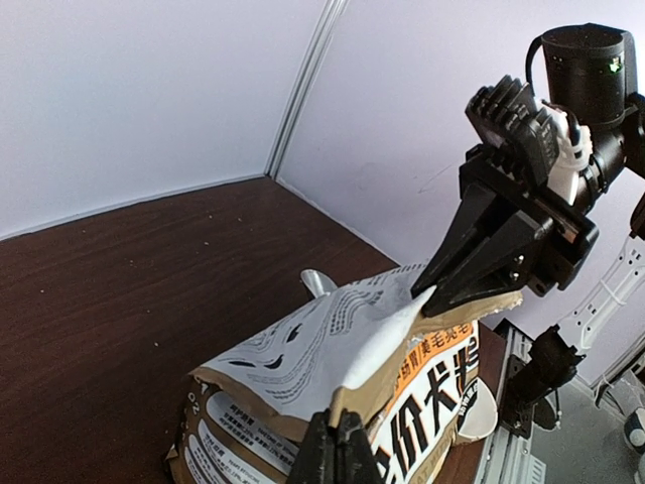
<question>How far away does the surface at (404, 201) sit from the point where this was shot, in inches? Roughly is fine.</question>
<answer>30</answer>
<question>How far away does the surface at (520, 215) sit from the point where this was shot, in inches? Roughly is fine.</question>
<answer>7</answer>
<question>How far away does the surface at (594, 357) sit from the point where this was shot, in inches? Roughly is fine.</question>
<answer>24</answer>
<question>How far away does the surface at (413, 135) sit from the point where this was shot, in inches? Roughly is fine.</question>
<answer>27</answer>
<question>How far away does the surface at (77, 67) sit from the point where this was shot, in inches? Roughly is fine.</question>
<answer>13</answer>
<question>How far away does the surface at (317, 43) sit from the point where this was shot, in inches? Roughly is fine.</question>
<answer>28</answer>
